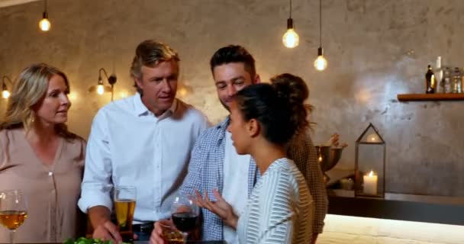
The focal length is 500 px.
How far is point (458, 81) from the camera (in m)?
4.410
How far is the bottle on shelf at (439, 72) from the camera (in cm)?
449.2
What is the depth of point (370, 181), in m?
3.154
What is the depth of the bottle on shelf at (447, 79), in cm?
447.3
